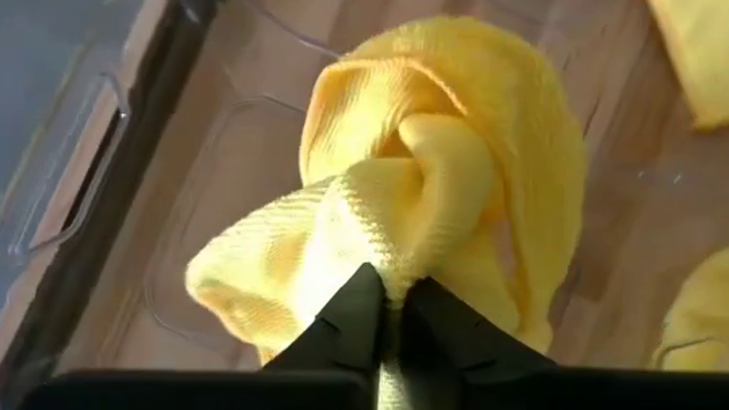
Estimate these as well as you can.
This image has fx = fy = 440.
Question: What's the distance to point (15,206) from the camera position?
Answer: around 24.4 cm

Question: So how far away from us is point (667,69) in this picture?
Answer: around 26.1 cm

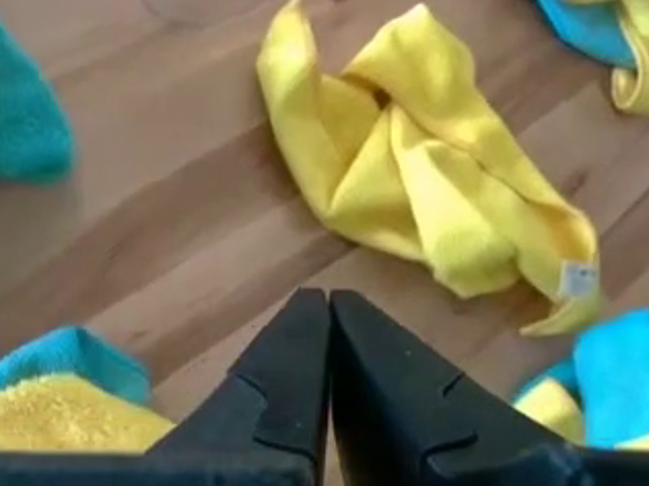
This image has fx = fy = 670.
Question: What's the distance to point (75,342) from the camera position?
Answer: around 29.1 cm

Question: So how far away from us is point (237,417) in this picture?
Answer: around 6.4 cm

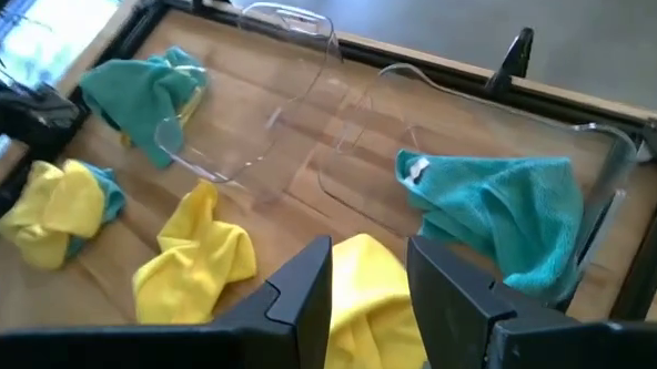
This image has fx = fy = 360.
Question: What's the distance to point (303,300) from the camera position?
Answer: around 6.6 cm

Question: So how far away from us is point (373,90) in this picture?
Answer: around 52.6 cm

